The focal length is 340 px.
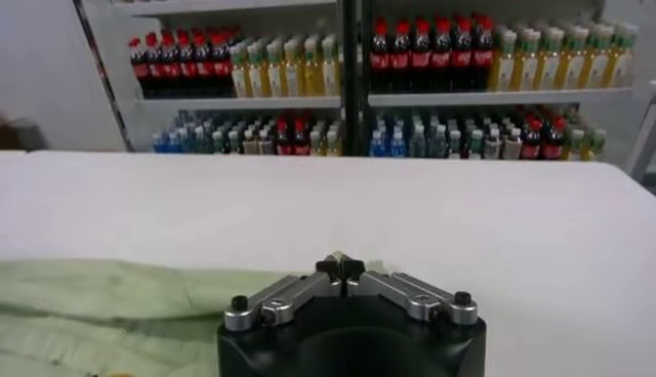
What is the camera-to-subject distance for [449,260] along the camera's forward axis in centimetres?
39.8

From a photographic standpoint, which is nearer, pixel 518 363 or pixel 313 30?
pixel 518 363

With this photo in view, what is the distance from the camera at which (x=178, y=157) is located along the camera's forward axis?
0.690 m

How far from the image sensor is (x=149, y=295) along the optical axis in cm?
38.0

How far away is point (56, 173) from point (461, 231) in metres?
0.744

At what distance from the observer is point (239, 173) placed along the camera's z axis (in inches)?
24.14

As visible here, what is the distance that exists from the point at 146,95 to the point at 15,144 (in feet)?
5.470

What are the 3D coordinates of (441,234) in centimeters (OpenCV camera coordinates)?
(14.2, 5.4, 44.1)

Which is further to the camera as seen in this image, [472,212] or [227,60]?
[227,60]

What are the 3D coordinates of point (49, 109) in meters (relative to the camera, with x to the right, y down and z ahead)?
(-1.873, -0.553, 2.235)

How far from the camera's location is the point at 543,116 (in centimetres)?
130.7

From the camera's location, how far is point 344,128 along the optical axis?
1.264 meters

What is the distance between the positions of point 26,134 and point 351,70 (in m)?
2.497

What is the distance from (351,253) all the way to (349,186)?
16.0 cm

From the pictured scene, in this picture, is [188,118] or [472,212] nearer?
[472,212]

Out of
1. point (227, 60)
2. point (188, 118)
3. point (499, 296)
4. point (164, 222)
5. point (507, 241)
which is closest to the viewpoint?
point (499, 296)

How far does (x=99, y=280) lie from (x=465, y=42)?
4.040 ft

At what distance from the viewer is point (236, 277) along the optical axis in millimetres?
396

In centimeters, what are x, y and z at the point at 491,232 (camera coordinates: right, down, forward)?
(20.6, 5.1, 43.7)

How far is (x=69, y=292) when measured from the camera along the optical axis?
39.1cm

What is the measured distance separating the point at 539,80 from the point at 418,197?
97.2cm

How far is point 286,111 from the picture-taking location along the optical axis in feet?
5.067

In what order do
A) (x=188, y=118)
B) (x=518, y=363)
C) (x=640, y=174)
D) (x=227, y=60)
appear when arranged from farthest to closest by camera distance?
1. (x=188, y=118)
2. (x=227, y=60)
3. (x=640, y=174)
4. (x=518, y=363)
